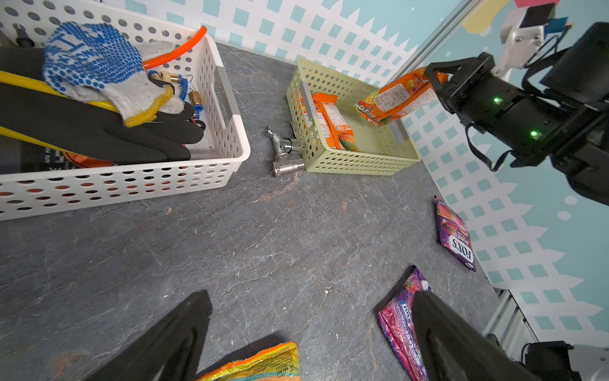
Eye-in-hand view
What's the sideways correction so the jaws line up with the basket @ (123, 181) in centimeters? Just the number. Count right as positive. -18
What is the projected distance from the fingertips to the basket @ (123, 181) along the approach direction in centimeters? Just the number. 12
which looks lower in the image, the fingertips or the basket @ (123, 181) the fingertips
